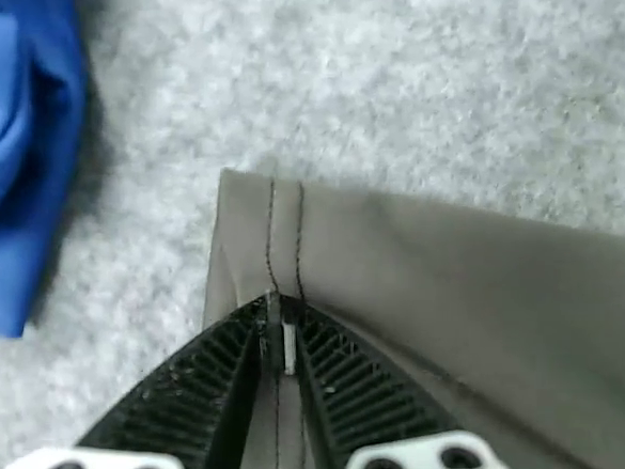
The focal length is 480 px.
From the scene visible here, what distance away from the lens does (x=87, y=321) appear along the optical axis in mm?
122

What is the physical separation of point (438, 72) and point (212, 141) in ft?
0.20

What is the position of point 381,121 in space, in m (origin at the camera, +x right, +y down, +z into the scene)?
(0.018, -0.029, 0.124)

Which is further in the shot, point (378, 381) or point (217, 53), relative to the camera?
point (217, 53)

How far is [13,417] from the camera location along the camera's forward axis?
122mm

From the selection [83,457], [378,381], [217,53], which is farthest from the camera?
[217,53]

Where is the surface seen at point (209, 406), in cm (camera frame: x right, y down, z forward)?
(-1.9, 3.1, 8.8)

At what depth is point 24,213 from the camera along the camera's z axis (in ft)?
0.36

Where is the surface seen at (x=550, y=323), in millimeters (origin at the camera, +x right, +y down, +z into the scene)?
(59, 22, 123)

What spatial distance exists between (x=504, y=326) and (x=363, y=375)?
4.7cm

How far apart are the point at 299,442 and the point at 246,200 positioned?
0.205 feet

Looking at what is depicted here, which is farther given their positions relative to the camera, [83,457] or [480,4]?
[480,4]

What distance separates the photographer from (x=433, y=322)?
0.12 meters

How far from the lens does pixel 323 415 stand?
0.286 ft

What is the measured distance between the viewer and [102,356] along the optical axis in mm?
123

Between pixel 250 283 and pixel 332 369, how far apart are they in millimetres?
34

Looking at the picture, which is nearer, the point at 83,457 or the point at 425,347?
the point at 83,457

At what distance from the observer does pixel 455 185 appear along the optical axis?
4.95 inches

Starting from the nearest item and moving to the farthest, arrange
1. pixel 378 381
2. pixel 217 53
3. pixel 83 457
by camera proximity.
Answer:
pixel 83 457 → pixel 378 381 → pixel 217 53

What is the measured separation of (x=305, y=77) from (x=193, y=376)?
0.248 feet

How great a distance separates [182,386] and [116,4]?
0.303 ft

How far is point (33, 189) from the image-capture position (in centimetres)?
10.9

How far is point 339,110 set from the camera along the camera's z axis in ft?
0.40
